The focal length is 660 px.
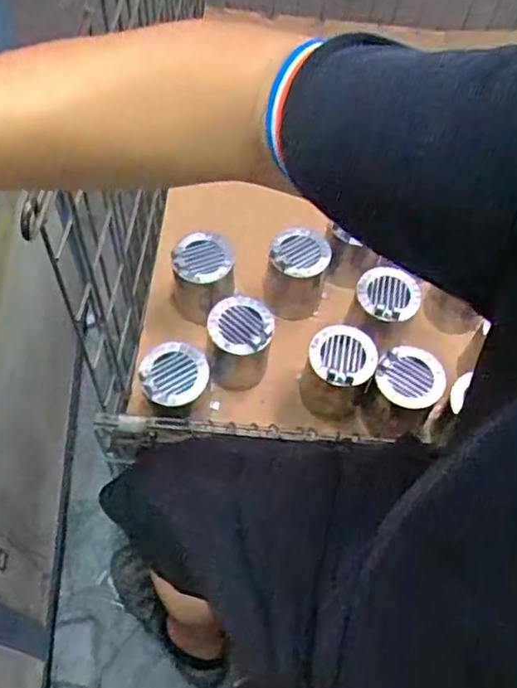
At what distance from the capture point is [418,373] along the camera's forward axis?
83.2cm

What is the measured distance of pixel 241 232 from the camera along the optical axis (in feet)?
3.11

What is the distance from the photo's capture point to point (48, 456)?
3.671ft

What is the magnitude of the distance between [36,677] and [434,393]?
2.291 ft

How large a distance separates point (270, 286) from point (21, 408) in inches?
17.17

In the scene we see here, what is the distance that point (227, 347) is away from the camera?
841 mm

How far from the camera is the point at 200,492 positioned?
2.262ft

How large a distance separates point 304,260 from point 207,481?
1.166ft

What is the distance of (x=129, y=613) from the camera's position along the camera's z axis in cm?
111.6

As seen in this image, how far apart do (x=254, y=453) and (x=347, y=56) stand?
1.513 ft

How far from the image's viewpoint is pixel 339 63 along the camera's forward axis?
0.36 m

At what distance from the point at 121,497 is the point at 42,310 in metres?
0.37

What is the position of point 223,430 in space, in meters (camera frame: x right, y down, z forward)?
(-0.043, 0.107, 0.812)

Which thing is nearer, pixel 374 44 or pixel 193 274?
pixel 374 44

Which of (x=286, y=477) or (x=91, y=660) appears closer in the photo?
(x=286, y=477)

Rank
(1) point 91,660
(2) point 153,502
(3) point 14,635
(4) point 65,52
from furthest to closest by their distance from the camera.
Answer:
(1) point 91,660, (3) point 14,635, (2) point 153,502, (4) point 65,52

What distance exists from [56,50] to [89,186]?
7.4cm

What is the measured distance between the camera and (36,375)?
3.308ft

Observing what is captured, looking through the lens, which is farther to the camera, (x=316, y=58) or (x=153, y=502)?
(x=153, y=502)

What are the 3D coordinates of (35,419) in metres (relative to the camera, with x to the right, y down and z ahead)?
(-0.362, 0.122, 1.054)

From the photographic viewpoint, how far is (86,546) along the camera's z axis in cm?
120.2

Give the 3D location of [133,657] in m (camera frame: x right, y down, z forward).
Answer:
(-0.210, 0.527, 1.097)

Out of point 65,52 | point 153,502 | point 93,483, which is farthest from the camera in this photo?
point 93,483
